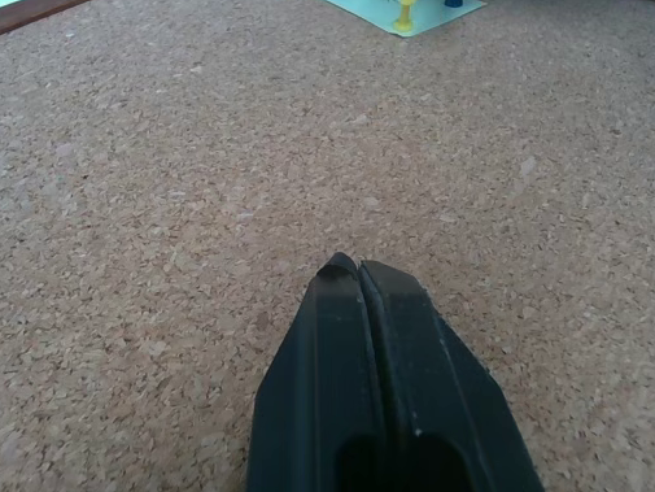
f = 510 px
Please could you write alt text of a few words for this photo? Black gripper over a cork surface, pushpins beyond
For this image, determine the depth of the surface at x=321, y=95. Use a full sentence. Seen from the camera, the surface at x=321, y=95 lies at a depth of 6.4 inches.
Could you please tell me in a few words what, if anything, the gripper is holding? Nothing visible
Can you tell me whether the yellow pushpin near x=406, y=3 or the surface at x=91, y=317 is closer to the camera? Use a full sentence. Comparing the yellow pushpin near x=406, y=3 with the surface at x=91, y=317, the nearer to the camera is the surface at x=91, y=317.
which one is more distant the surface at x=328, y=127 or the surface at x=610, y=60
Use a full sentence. Between the surface at x=610, y=60 and the surface at x=328, y=127, the one that lies farther from the camera is the surface at x=610, y=60.
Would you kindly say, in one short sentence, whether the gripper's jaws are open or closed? The gripper's jaws are closed.
